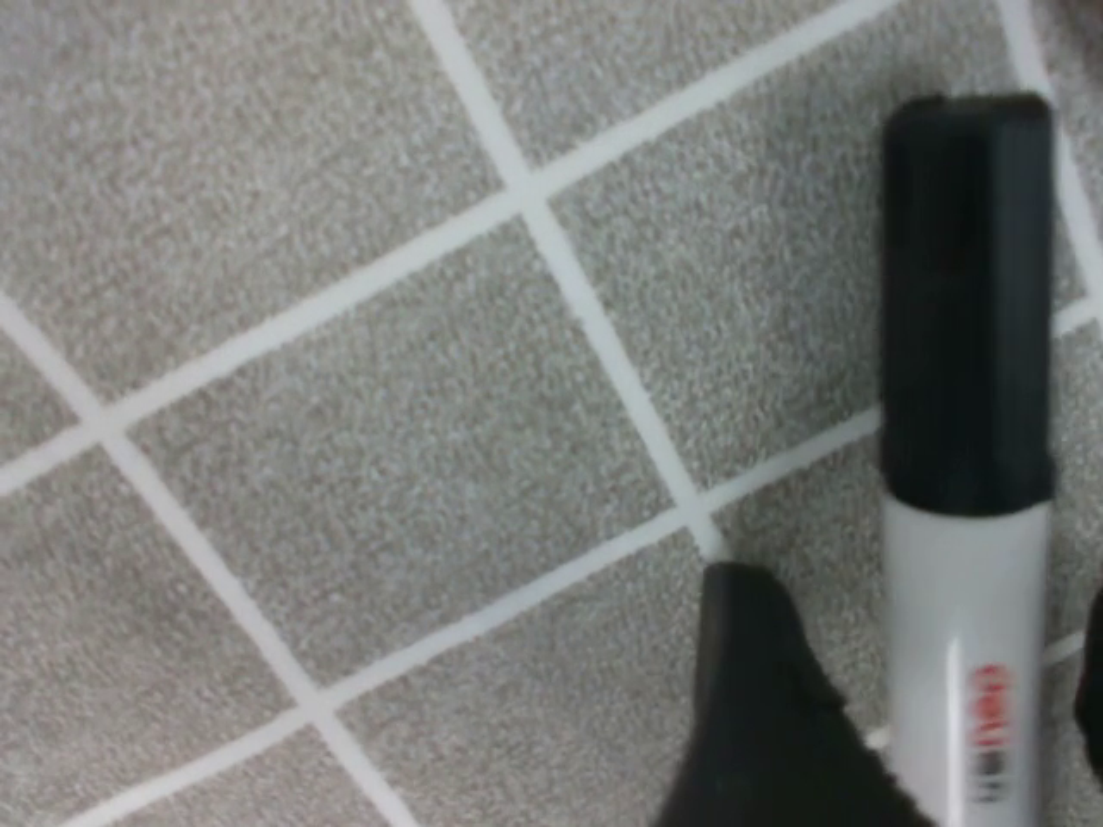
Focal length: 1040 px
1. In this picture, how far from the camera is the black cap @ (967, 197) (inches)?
~3.7 inches
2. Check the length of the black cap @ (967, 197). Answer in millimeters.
~39 millimeters
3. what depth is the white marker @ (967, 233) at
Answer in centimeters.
~9.6 centimeters
